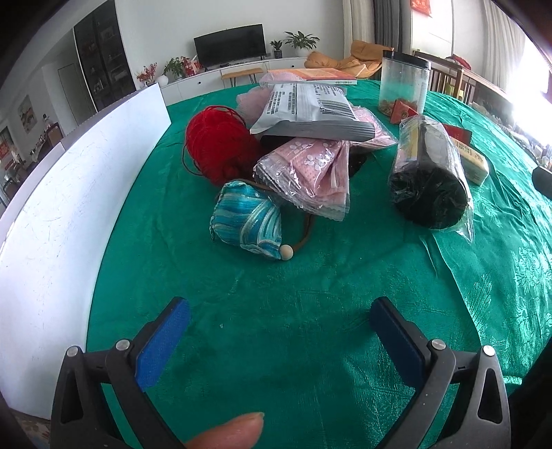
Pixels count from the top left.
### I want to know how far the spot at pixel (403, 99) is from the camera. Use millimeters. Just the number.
238

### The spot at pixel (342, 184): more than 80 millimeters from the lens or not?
Yes

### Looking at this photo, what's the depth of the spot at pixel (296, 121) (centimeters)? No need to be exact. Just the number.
12

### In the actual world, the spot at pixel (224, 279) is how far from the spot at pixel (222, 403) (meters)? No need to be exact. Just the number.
0.08

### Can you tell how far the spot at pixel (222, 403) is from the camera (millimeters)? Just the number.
82

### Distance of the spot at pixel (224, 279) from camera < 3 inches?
No

